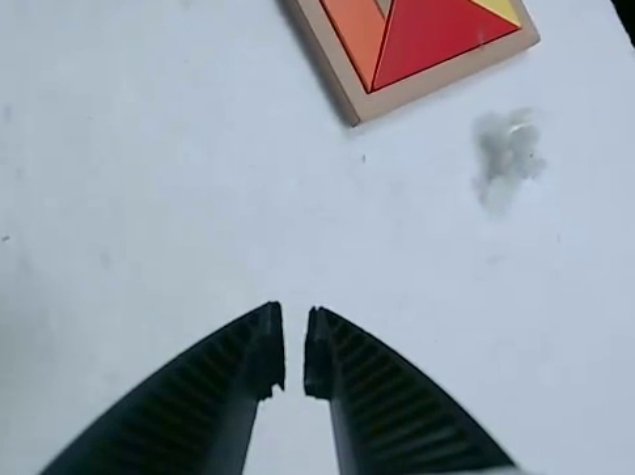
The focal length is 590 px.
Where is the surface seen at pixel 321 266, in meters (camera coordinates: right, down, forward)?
(0.002, 0.012, 0.248)

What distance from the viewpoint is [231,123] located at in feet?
0.798

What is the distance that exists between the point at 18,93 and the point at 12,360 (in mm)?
94

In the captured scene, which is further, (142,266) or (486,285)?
(486,285)

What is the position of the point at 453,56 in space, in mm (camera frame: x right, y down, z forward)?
(66, -88, 287)

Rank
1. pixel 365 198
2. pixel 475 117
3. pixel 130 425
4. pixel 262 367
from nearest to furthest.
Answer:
pixel 130 425, pixel 262 367, pixel 365 198, pixel 475 117

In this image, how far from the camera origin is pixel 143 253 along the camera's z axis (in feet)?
0.719

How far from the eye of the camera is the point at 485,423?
0.266m

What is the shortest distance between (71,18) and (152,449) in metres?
0.189

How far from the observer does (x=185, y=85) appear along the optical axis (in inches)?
9.38

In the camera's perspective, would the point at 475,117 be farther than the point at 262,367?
Yes

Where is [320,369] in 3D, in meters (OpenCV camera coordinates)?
(0.001, 0.027, 0.123)

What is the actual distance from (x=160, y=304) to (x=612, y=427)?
229 mm

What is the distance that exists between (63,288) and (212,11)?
12.9 centimetres

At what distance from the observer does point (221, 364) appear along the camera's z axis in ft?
0.376

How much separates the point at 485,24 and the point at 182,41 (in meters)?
0.154

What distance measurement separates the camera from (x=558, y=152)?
1.040 ft

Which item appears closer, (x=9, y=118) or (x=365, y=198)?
(x=9, y=118)

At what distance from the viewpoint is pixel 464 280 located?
276 millimetres

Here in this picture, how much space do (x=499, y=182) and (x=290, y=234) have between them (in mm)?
118

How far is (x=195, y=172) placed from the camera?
23.3 cm

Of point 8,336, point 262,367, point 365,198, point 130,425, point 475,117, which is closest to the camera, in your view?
point 130,425

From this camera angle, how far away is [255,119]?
0.248 metres
